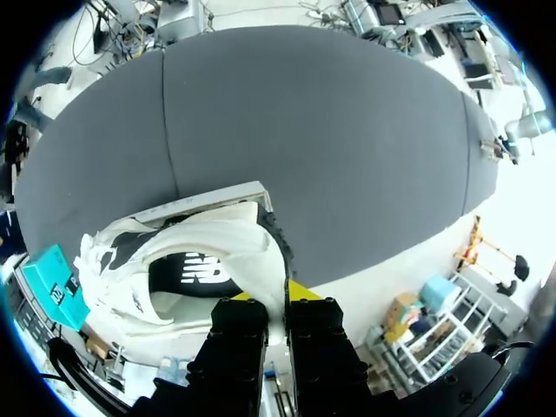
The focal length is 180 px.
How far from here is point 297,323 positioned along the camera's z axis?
0.073 meters

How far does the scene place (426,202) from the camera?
49.3 cm

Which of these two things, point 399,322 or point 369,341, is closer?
point 399,322

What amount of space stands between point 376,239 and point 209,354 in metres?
0.531

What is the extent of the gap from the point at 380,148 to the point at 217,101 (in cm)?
39.3

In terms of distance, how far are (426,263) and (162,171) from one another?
119.23 inches

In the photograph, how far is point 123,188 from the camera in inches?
11.75

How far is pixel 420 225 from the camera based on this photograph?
1.706 feet

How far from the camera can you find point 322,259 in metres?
0.458

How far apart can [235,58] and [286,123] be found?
0.598 ft

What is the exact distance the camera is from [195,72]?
259mm

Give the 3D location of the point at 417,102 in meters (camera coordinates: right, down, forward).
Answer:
(0.433, -0.343, 0.368)

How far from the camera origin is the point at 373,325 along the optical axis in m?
2.132

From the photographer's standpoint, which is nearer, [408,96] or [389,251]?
[408,96]

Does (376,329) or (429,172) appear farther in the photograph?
(376,329)

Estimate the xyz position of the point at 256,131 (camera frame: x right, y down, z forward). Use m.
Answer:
(-0.042, -0.157, 0.328)

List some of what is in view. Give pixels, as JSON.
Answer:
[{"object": "shoe", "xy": [208, 252]}]

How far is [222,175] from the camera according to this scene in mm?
343
